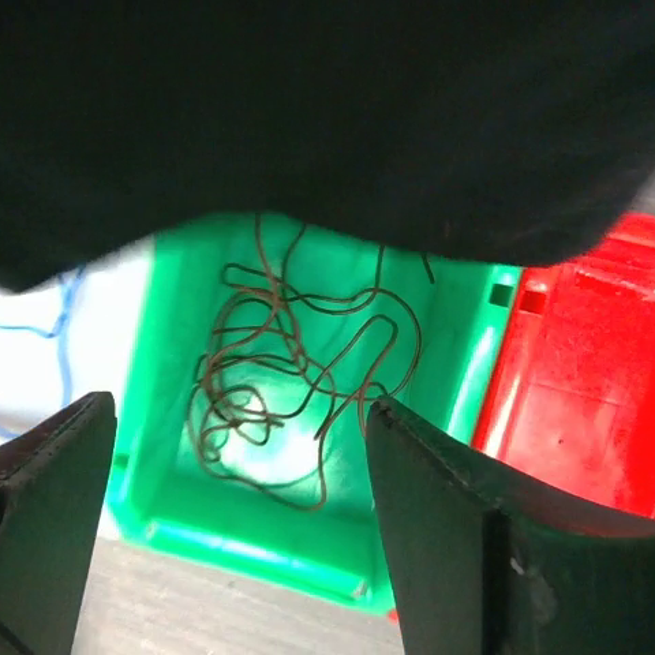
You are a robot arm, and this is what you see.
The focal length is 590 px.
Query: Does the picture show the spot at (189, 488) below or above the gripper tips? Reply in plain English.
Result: In the picture, the spot at (189, 488) is below the gripper tips.
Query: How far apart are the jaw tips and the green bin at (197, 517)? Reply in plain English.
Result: The green bin lies roughly 125 mm from the fingertips.
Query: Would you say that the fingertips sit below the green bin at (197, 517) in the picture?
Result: No.
